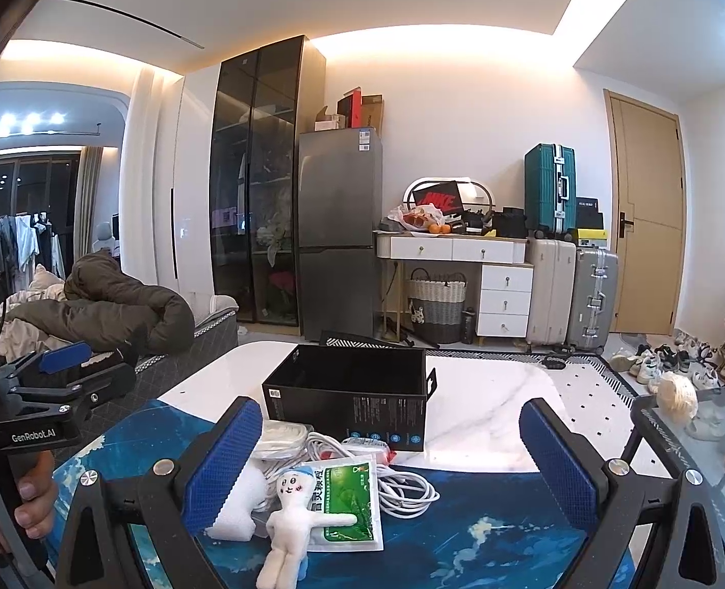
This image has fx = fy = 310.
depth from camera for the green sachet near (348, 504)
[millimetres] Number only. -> 189
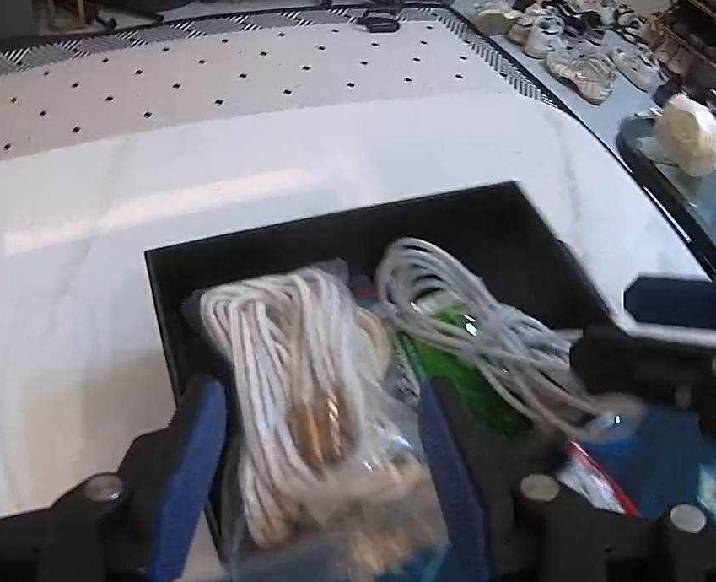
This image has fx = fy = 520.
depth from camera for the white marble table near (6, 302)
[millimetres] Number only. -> 218
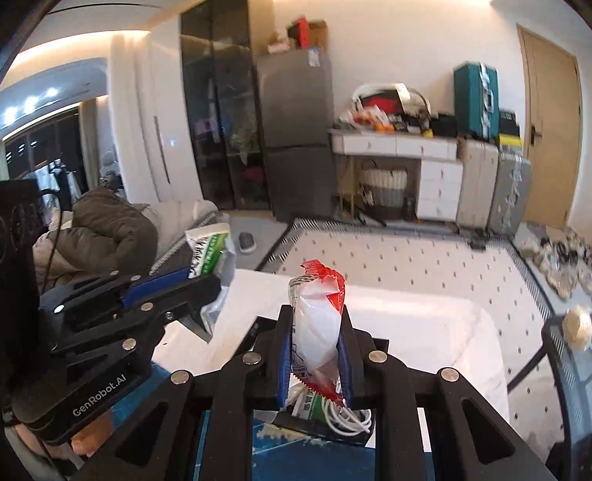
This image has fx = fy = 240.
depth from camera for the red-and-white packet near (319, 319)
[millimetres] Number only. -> 97
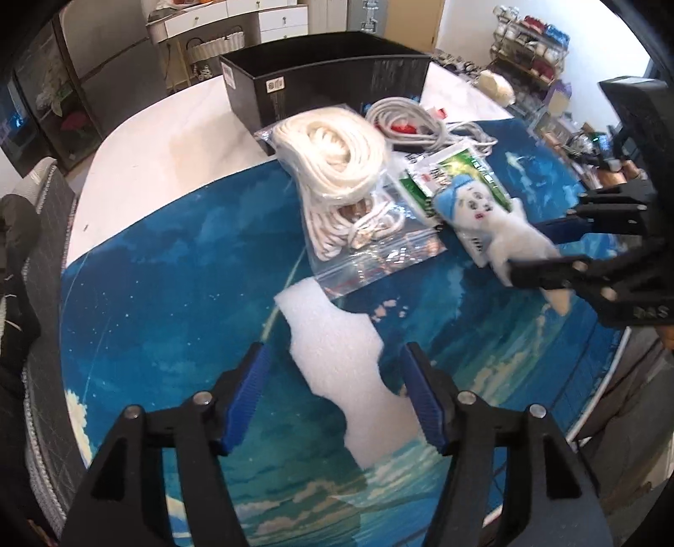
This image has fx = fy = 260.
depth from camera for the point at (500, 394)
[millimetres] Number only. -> 114
